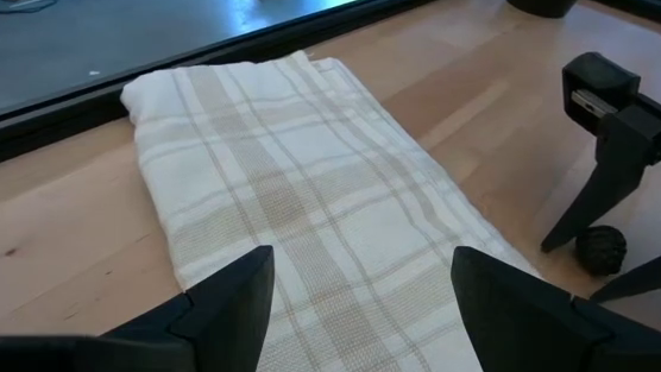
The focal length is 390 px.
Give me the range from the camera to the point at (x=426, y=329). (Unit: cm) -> The depth is 18.2cm.
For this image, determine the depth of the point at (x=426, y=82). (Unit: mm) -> Looks like 358mm.
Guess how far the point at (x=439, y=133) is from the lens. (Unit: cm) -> Maybe 30.5cm.
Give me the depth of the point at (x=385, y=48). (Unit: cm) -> Its depth is about 39.6cm.
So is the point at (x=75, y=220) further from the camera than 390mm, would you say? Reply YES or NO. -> NO
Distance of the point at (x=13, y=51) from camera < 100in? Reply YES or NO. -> YES
